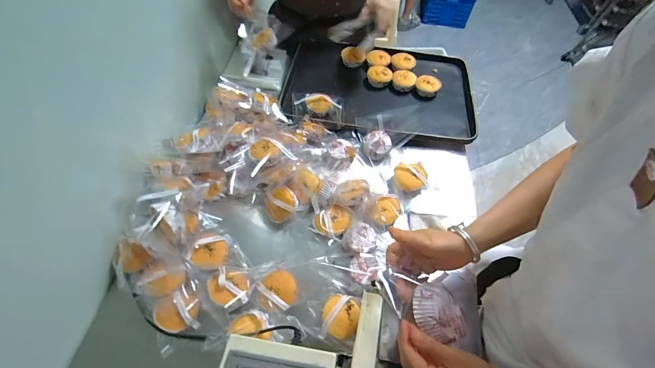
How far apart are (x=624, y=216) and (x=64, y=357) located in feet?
3.225

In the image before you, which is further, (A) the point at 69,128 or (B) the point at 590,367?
(A) the point at 69,128

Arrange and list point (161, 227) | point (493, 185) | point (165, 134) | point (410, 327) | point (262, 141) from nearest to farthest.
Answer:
point (410, 327) < point (161, 227) < point (262, 141) < point (165, 134) < point (493, 185)

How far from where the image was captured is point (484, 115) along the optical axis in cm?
198.6

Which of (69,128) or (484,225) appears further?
(69,128)

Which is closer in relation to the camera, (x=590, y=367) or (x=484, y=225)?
(x=590, y=367)

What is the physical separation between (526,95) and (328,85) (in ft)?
5.617

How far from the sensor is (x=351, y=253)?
2.088 feet

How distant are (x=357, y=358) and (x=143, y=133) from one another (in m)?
1.121

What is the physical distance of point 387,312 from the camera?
465 mm

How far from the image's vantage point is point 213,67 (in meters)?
1.048

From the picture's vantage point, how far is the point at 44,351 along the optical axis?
24.94 inches

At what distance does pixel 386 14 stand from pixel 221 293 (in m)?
0.840

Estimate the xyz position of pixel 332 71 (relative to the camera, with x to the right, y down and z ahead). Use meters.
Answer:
(0.016, -0.397, 1.025)

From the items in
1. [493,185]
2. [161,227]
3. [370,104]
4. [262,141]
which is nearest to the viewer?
[161,227]

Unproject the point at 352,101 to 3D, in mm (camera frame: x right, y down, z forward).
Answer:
(79, -265, 925)

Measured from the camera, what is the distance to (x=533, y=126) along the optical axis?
6.250 feet

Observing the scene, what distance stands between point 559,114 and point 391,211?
1902 mm

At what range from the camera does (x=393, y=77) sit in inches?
36.73

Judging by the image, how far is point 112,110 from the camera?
3.371 ft

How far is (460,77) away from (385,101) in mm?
270

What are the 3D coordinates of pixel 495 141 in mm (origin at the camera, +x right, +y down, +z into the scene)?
(1098, -277, 1896)

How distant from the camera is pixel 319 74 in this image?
39.93 inches
